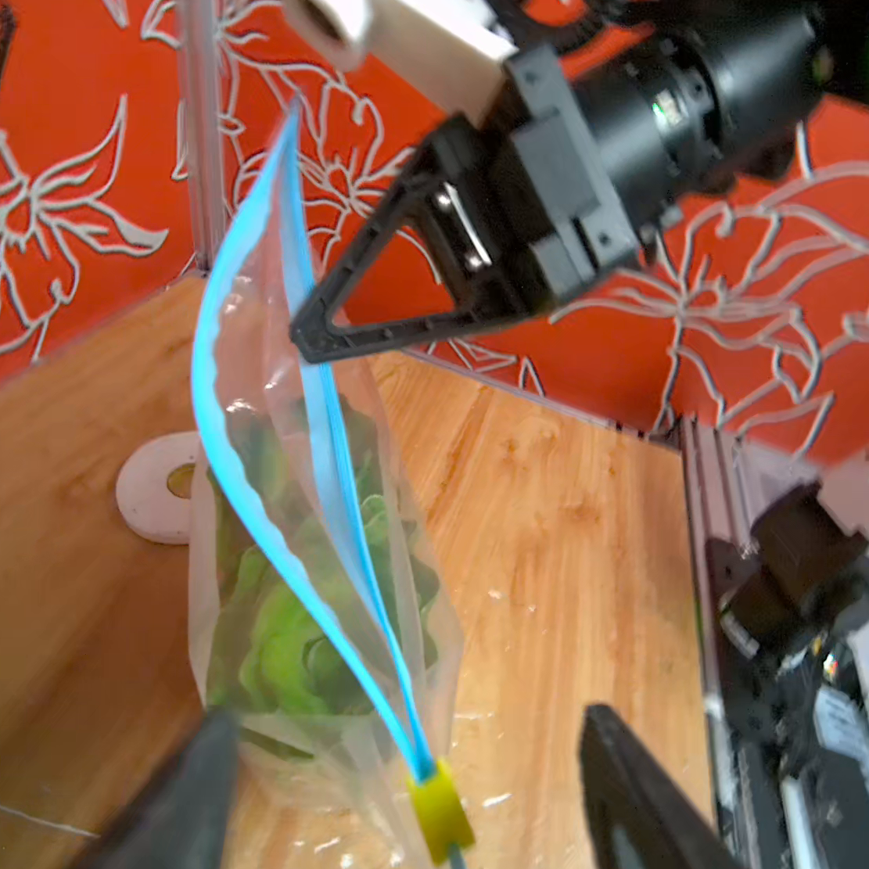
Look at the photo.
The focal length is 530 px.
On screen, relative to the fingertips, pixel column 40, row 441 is higher.
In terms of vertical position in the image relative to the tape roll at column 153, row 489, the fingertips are further down.
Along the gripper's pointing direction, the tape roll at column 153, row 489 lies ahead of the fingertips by 335 mm.
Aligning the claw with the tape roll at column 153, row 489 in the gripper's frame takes 228 mm left and 165 mm down.
